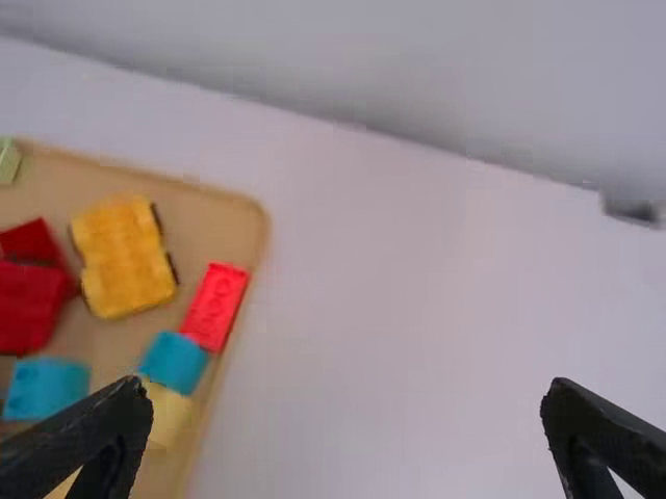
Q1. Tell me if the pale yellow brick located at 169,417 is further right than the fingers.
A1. No

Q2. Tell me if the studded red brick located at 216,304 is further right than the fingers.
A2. No

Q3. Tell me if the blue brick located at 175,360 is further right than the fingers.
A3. No

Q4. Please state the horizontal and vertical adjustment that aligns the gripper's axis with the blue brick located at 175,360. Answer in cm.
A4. In the gripper frame, pointing the fingers straight at the blue brick located at 175,360 calls for a shift of 11.1 cm left and 10.9 cm down.

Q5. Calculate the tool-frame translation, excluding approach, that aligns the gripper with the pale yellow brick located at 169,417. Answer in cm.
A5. Aligning the claw with the pale yellow brick located at 169,417 in gripper coordinates takes 11.4 cm left and 14.1 cm down.

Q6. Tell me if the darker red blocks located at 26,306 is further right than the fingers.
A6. No

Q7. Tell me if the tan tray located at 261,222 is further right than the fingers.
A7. No

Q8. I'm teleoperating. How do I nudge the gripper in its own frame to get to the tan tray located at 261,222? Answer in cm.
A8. Using the gripper's own axes, the move from the fingertips to the tan tray located at 261,222 is 7.2 cm left, 6.3 cm down and 26.8 cm forward.

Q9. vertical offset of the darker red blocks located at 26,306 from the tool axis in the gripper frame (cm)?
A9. In the gripper's frame, the vertical correction needed to align with the darker red blocks located at 26,306 is 7.8 cm down.

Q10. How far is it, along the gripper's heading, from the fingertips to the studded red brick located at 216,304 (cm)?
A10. Counting only the direction the gripper points, the studded red brick located at 216,304 is ahead of the jaw tips by 19.1 cm.

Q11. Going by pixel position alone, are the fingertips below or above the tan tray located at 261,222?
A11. The fingertips appear below the tan tray located at 261,222 in the photo.

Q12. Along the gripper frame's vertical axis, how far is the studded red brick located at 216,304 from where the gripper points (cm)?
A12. In the gripper's own frame, the vertical correction needed to align with the studded red brick located at 216,304 is 9.8 cm down.

